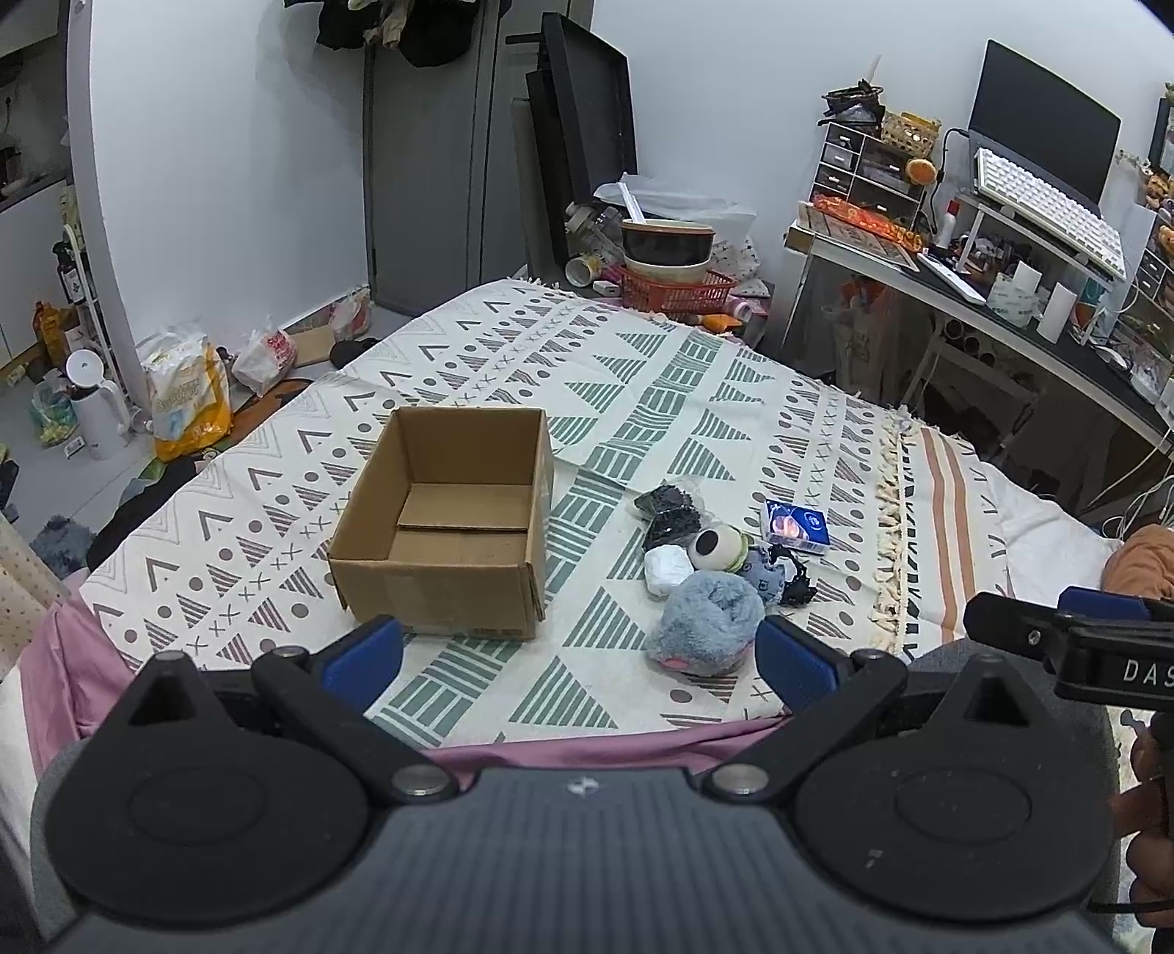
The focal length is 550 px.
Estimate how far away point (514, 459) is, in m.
0.550
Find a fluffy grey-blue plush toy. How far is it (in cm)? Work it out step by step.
Position in the image: (711, 617)
Edges: (684, 673), (732, 574)
Size in the image = √((732 − 684)² + (673 − 574)²) = 110 px
Real size ≈ 8.8 cm
Depth = focal length × real size / size in the image = 550 × 8.8 / 110 = 44.0 cm
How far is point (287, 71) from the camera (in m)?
1.035
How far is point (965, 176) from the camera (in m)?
0.783
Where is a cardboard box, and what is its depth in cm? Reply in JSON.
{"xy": [438, 541], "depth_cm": 51.4}
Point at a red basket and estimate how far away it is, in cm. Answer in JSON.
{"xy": [646, 296], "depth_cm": 89.5}
